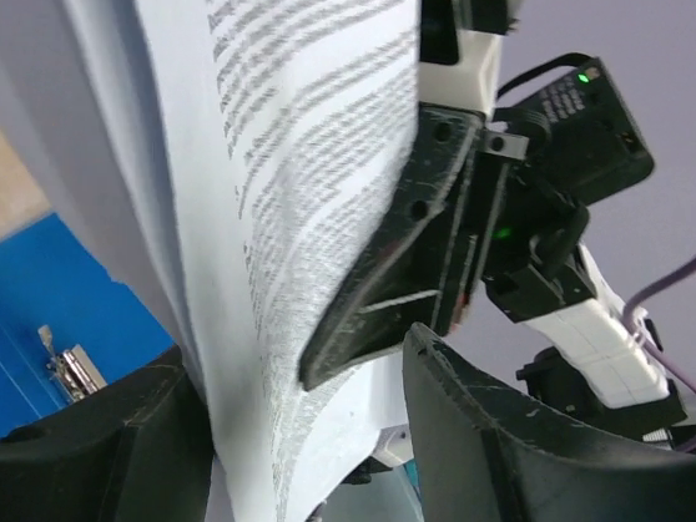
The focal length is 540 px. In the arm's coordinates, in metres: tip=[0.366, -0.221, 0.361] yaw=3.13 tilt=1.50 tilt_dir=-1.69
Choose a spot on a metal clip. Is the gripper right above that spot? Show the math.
Metal clip: at (75, 374)
Going straight down, the gripper lands at: (263, 348)
Gap right in the picture ≈ 0.144 m, ignoring height (the point only appears left of the landing spot because of the viewpoint)
Gap up in the picture ≈ 0.104 m, ignoring height (the point only appears below the landing spot because of the viewpoint)
Picture right, in the arm's axes = (cos(yaw), sin(yaw)) = (cos(3.13), sin(3.13)) = (-1.000, 0.012)
Picture up, in the arm's axes = (-sin(yaw), cos(yaw)) = (-0.012, -1.000)
Move = gap right × picture right + gap up × picture up = 0.144 × (-1.000, 0.012) + 0.104 × (-0.012, -1.000) = (-0.145, -0.102) m
New position = tip + move = (0.366, -0.221) + (-0.145, -0.102) = (0.221, -0.323) m
Length of the move = √((-0.145)² + (-0.102)²) = 0.177 m
Lined up (within 0.02 m)? 0.177 ≥ 0.02, so no
